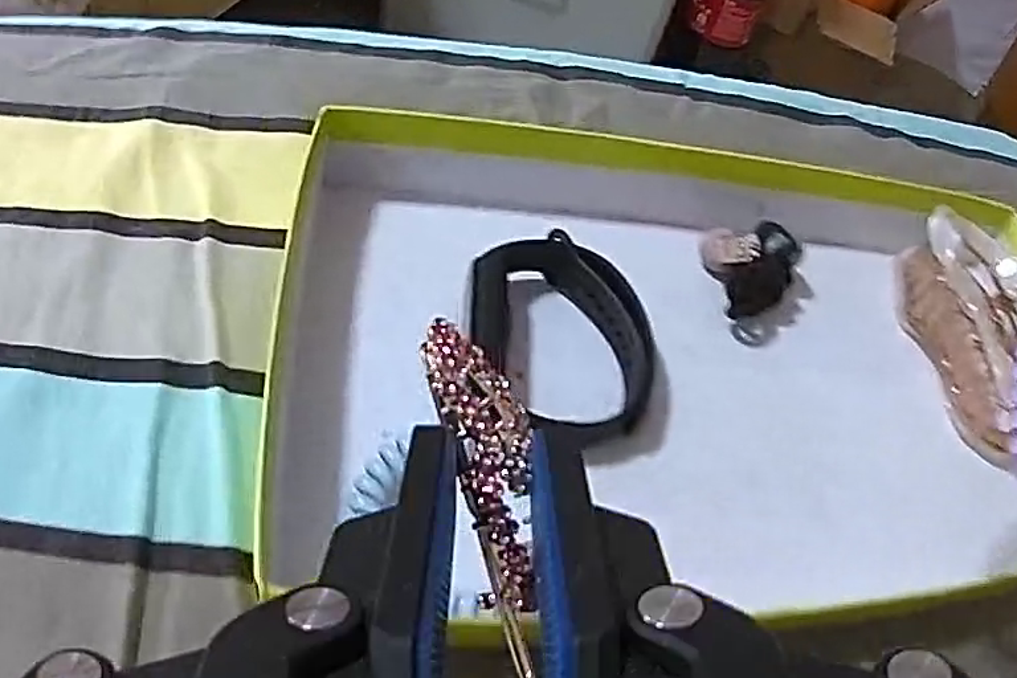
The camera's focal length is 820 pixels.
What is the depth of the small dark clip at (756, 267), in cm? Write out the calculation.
Real size ≈ 3.0 cm
Endpoints: (740, 230), (776, 311)
Apparent size = √((776 - 740)² + (311 - 230)²) = 89 px
Distance from the camera = focal length · real size / apparent size = 820 · 3.0 / 89 = 27.6 cm
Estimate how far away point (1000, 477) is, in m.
0.237
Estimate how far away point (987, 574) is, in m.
0.210
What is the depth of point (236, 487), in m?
0.192
